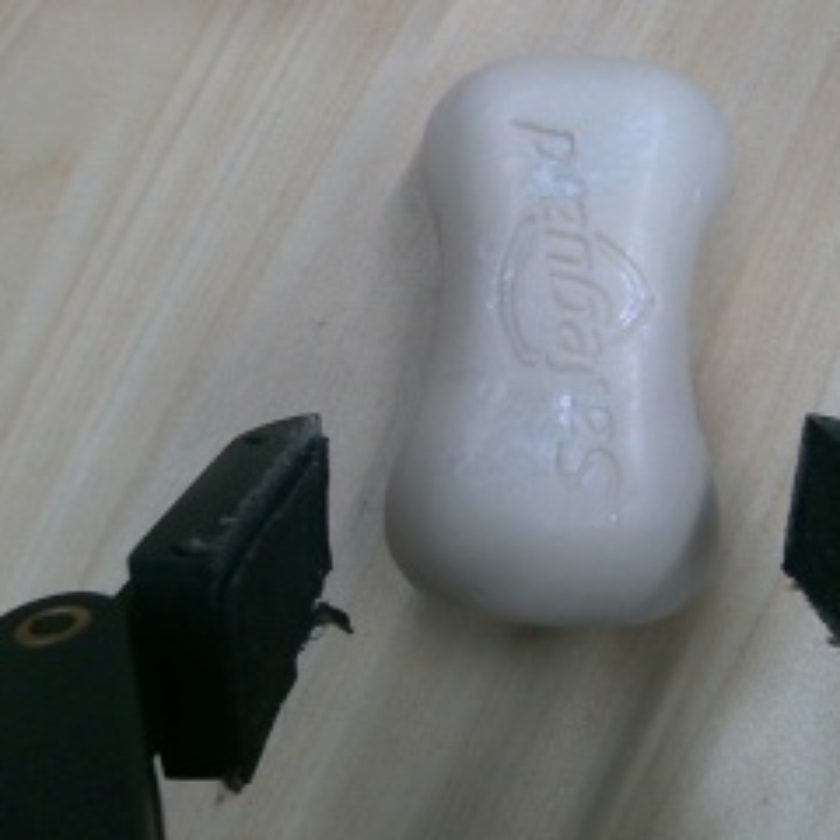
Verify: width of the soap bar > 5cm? No
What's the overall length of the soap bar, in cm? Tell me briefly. Estimated 8.9cm.
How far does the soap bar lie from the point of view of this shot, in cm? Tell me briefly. The soap bar sits about 11.0cm away.
